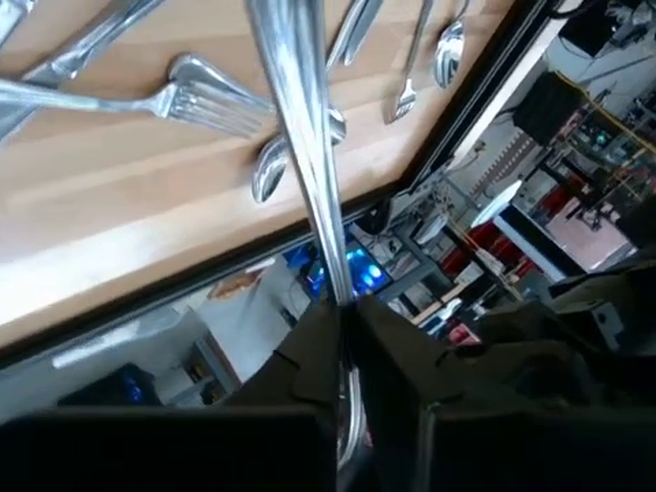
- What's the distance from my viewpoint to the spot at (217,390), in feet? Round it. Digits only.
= 10
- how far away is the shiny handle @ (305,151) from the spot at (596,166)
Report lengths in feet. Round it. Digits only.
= 17
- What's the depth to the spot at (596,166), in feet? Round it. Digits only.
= 15
